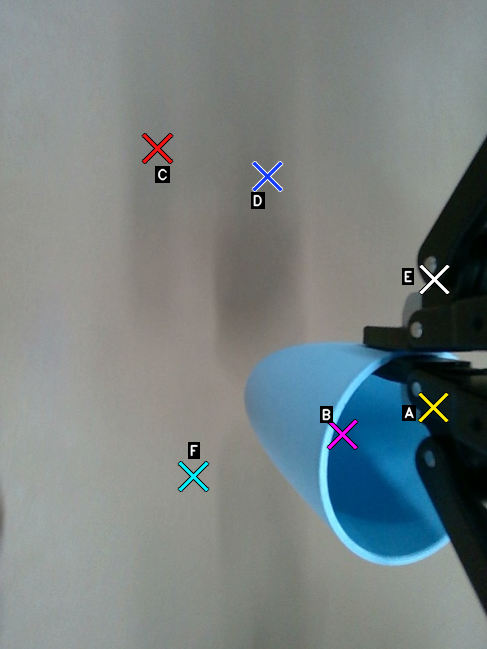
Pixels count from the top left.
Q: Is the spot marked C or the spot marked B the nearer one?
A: spot marked B
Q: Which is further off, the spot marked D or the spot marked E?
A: spot marked D
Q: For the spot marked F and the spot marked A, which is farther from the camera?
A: spot marked F
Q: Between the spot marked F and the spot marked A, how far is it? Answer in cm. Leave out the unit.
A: 26.2
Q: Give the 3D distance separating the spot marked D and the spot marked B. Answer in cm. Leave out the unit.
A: 24.5
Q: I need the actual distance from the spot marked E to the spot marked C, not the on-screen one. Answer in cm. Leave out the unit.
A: 28.0
